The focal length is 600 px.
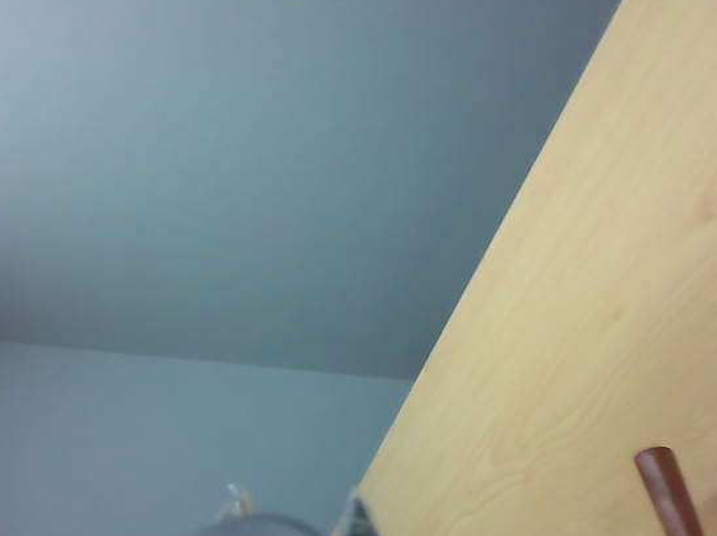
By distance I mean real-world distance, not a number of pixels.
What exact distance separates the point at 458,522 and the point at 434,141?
4.357 ft

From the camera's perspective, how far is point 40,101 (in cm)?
156.3

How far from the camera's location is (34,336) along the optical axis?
2234 mm

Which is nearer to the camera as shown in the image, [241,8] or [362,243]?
[241,8]

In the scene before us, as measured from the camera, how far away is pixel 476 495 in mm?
571

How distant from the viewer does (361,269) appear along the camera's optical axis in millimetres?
2136

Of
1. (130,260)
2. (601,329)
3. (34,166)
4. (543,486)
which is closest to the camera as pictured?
(601,329)

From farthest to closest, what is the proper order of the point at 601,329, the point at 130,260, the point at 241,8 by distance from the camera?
the point at 130,260 → the point at 241,8 → the point at 601,329

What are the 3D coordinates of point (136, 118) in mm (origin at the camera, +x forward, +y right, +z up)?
(1618, -598, 402)

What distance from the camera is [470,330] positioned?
0.641m

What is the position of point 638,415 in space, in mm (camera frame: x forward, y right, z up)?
(363, 169, -89)

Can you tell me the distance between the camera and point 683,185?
1.155 feet

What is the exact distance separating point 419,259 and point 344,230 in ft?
1.038

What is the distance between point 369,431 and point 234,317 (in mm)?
736

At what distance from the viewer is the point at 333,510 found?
7.129 feet

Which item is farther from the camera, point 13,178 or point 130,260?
point 130,260

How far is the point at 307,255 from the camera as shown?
205.6cm

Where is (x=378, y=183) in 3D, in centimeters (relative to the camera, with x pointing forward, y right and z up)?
(185.6, 6.1, 26.3)

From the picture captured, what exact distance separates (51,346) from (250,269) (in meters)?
0.878

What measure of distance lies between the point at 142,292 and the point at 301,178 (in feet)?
2.468

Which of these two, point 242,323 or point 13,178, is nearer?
point 13,178

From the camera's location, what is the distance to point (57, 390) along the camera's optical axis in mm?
2204

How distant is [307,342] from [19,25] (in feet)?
4.752
